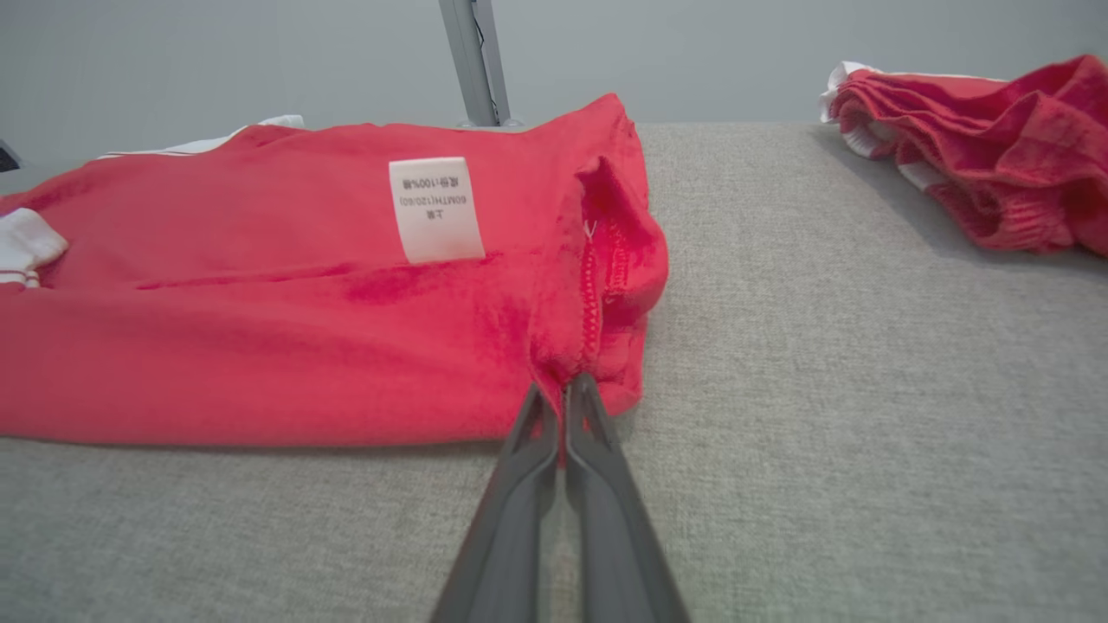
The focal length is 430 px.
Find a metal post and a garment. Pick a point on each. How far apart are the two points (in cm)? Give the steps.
Metal post: pixel (473, 60), depth ≈ 56.8 cm
Garment: pixel (571, 362), depth ≈ 10.4 cm
Gap across the image ≈ 40.5 cm
Depth gap = 56.8 − 10.4 = 46.4 cm
Total distance = √(gap across the image² + depth gap²) = √(40.5² + 46.4²) = 61.6 cm
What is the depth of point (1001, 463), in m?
0.106
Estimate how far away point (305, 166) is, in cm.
23.9
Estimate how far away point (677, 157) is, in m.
0.234
